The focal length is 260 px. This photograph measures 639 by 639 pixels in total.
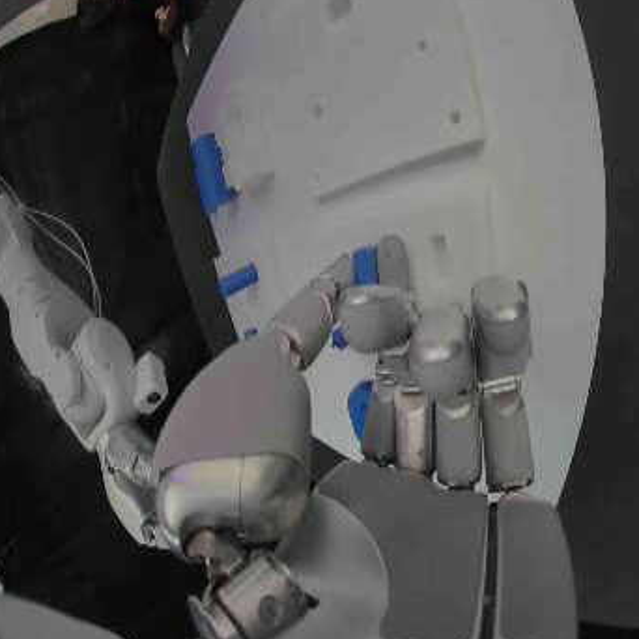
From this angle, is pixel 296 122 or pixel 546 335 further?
pixel 296 122

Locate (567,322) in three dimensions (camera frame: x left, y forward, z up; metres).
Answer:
(-0.111, 0.080, -0.001)

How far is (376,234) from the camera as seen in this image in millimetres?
139

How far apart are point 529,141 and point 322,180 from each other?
11.5cm

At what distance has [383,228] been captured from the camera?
13.4 centimetres

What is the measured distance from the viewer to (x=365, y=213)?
143 mm

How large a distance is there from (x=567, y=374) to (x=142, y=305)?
3.331 feet

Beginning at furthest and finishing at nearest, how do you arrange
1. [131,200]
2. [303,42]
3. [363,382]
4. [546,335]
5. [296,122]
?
[131,200]
[363,382]
[296,122]
[303,42]
[546,335]

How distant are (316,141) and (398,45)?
0.068m

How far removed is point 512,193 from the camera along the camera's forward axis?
84mm

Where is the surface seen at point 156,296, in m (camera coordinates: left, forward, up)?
(0.584, 0.817, 0.065)

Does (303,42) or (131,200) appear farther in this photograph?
(131,200)

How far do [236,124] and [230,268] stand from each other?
13.2cm

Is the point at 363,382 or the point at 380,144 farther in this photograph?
the point at 363,382

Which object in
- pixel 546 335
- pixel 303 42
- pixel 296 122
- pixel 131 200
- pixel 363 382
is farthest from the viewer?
pixel 131 200

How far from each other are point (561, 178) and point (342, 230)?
0.403 feet

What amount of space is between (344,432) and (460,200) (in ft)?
0.677

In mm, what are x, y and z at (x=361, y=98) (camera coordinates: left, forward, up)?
(-19, 112, 92)

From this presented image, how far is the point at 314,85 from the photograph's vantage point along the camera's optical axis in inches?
5.11

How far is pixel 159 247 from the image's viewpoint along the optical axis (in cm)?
84.0

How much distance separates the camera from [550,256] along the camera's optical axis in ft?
0.260

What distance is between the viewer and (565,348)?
0.083m

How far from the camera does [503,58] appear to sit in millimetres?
65
